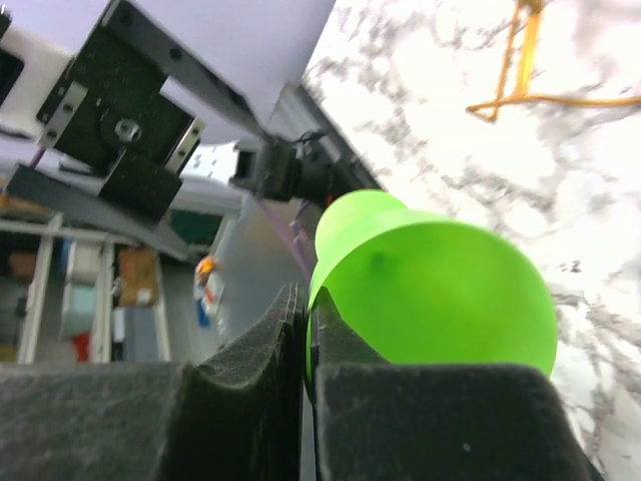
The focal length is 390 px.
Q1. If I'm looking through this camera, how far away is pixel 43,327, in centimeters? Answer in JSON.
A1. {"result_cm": 231.5}

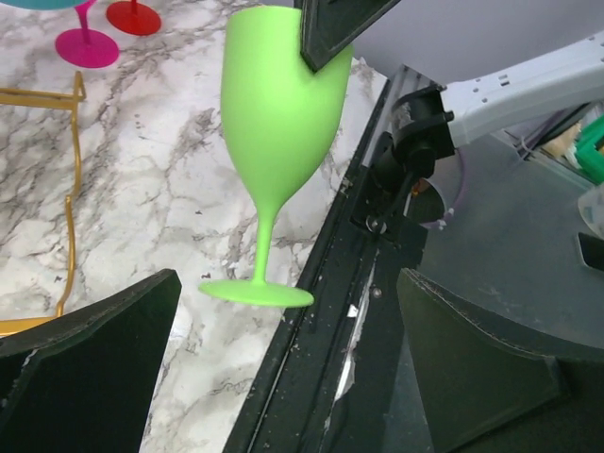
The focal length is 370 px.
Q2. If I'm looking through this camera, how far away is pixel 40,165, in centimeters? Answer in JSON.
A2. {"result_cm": 39.2}

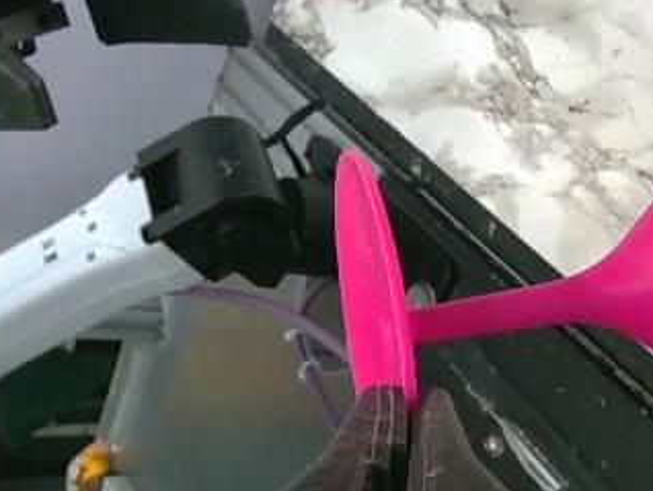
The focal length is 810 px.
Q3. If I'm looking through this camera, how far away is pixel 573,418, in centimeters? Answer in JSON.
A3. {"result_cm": 39.0}

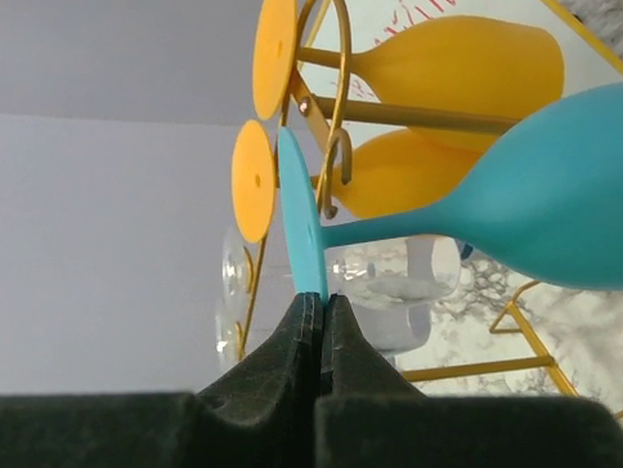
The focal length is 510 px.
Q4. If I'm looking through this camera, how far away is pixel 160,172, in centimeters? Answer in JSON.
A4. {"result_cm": 91.9}

